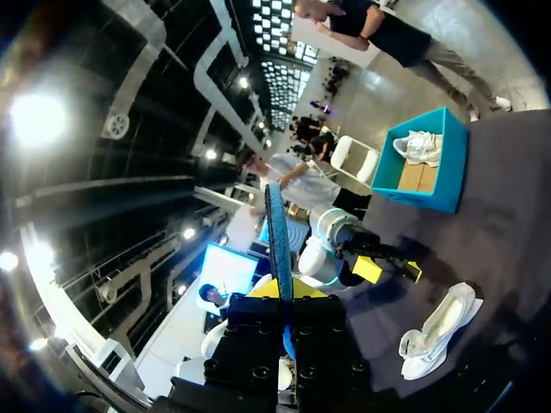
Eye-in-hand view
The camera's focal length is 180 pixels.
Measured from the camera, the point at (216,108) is 4.95 meters away.
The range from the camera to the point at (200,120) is 4.63 meters.
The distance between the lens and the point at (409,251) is 0.53 meters.
